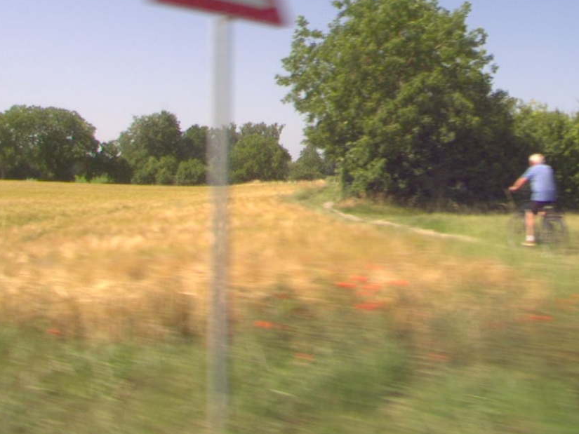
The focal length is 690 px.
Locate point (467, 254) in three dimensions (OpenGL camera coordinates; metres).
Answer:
(1.64, -0.33, -6.24)

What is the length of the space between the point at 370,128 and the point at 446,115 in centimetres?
429

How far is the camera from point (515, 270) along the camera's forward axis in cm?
568

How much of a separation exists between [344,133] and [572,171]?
12015 mm

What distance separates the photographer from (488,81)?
31.6 m

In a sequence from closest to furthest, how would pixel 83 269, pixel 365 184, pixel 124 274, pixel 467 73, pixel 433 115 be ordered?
pixel 124 274, pixel 83 269, pixel 365 184, pixel 433 115, pixel 467 73

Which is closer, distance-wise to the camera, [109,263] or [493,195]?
[109,263]

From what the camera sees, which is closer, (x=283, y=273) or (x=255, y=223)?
(x=283, y=273)

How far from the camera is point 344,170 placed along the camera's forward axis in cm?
3171

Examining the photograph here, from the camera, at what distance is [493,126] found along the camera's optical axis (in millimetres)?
31426

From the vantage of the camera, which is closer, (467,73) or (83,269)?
(83,269)

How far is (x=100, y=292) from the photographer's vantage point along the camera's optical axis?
6.20m

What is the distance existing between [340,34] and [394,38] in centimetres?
266

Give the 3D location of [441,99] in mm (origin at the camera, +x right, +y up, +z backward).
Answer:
(6799, 5011, -29899)

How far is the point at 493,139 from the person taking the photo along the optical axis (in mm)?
32346

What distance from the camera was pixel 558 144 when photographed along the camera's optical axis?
33.0 meters

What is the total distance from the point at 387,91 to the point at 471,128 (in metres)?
4.12

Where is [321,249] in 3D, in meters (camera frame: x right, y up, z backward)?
(0.37, -0.34, -7.67)

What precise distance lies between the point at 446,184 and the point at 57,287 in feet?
88.1

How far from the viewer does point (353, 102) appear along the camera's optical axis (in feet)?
100

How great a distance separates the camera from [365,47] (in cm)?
3108

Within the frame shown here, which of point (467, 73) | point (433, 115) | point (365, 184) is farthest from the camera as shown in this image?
point (467, 73)

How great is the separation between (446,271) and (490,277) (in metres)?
0.37
